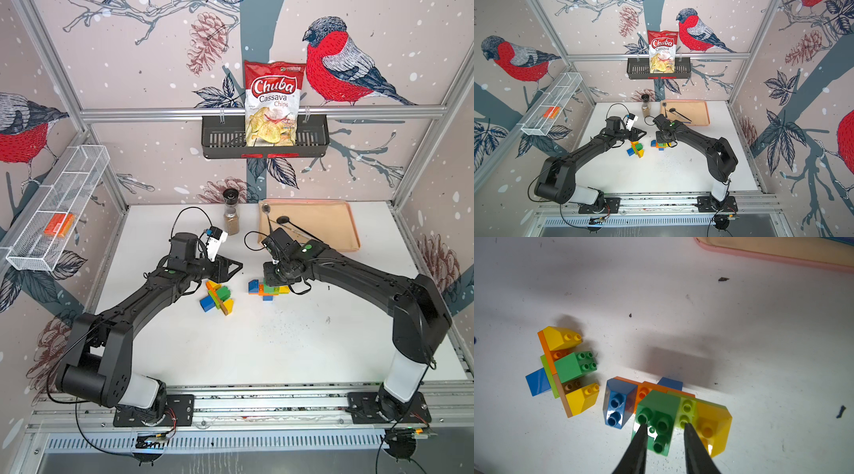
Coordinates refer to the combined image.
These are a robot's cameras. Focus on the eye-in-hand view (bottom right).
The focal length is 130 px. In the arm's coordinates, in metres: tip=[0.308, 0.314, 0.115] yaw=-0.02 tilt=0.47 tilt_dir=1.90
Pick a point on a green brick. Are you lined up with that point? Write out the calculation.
Green brick: at (659, 411)
Spot straight below the gripper: (665, 429)
Error right in the picture: about -0.004 m
Error up in the picture: about 0.012 m
Picture right, in the arm's axes = (cos(yaw), sin(yaw)) = (cos(-0.02), sin(-0.02)) = (1.000, -0.020)
Picture up, in the arm's axes = (-sin(yaw), cos(yaw)) = (0.020, 1.000)
Move = error right * picture right + error up * picture up = -0.004 * (1.000, -0.020) + 0.012 * (0.020, 1.000) = (-0.004, 0.012) m
New position = tip + move = (0.308, 0.314) + (-0.004, 0.012) = (0.304, 0.326) m
Distance to move = sqrt((-0.004)^2 + 0.012^2) = 0.013 m
Lined up (within 0.02 m)? 0.013 < 0.02, so yes
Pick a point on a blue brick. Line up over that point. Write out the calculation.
Blue brick: at (618, 401)
Spot straight below the gripper: (665, 429)
Error right in the picture: about -0.044 m
Error up in the picture: about 0.011 m
Picture right, in the arm's axes = (cos(yaw), sin(yaw)) = (cos(-0.02), sin(-0.02)) = (1.000, -0.020)
Picture up, in the arm's axes = (-sin(yaw), cos(yaw)) = (0.020, 1.000)
Move = error right * picture right + error up * picture up = -0.044 * (1.000, -0.020) + 0.011 * (0.020, 1.000) = (-0.044, 0.012) m
New position = tip + move = (0.308, 0.314) + (-0.044, 0.012) = (0.264, 0.326) m
Distance to move = sqrt((-0.044)^2 + 0.012^2) = 0.046 m
Lined up before moving (within 0.02 m)? 0.046 >= 0.02, so no
